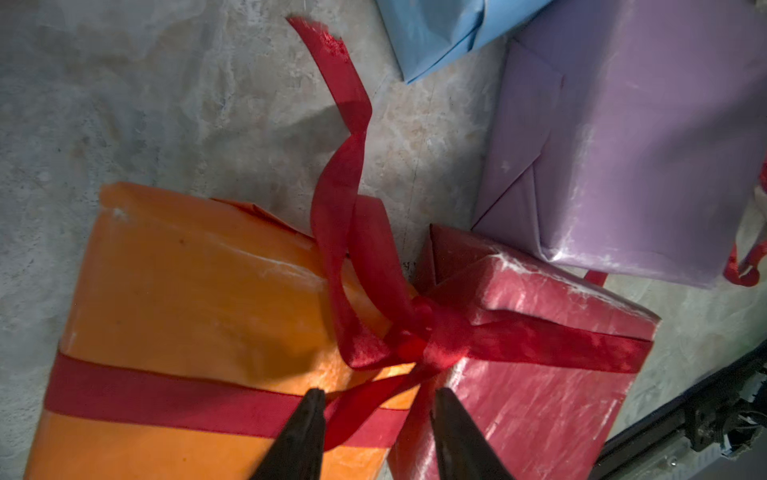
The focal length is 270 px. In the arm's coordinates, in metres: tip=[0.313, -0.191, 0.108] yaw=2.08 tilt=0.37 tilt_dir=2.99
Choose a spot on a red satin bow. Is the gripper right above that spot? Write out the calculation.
Red satin bow: at (432, 335)
Where the gripper would land: (368, 365)
Error right in the image ≈ 0.021 m
Error up in the image ≈ 0.019 m
Image right, in the arm's axes = (cos(yaw), sin(yaw)) = (cos(2.08), sin(2.08)) = (-0.487, 0.873)
Image up, in the arm's axes = (-sin(yaw), cos(yaw)) = (-0.873, -0.487)
Move = error right · image right + error up · image up = 0.021 · (-0.487, 0.873) + 0.019 · (-0.873, -0.487) = (-0.027, 0.009) m
New position = tip + move = (0.313, -0.191) + (-0.027, 0.009) = (0.286, -0.182) m
Distance to move = √((-0.027)² + 0.009²) = 0.028 m
Lined up (within 0.02 m)? 0.028 ≥ 0.02, so no
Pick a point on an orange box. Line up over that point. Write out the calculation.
Orange box: at (201, 295)
Where the gripper would land: (368, 365)
Error right in the image ≈ -0.059 m
Error up in the image ≈ 0.033 m
Image right, in the arm's axes = (cos(yaw), sin(yaw)) = (cos(2.08), sin(2.08)) = (-0.487, 0.873)
Image up, in the arm's axes = (-sin(yaw), cos(yaw)) = (-0.873, -0.487)
Move = error right · image right + error up · image up = -0.059 · (-0.487, 0.873) + 0.033 · (-0.873, -0.487) = (0.000, -0.068) m
New position = tip + move = (0.313, -0.191) + (0.000, -0.068) = (0.313, -0.259) m
Distance to move = √(0.000² + (-0.068)²) = 0.068 m
Lined up before moving (within 0.02 m)? 0.068 ≥ 0.02, so no
